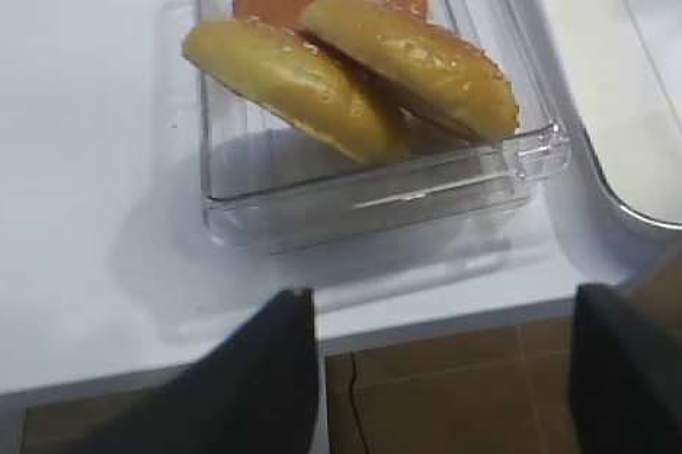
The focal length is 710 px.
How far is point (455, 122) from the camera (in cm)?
25.6
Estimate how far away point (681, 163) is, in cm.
32.0
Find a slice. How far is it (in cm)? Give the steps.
Location: (266, 64)
Edges: (199, 24), (408, 145)
Apparent size = √((408 - 199)² + (145 - 24)²) = 241 px
Real size ≈ 8.6 cm
Depth = focal length · real size / apparent size = 710 · 8.6 / 241 = 25.3 cm
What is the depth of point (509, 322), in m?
0.296
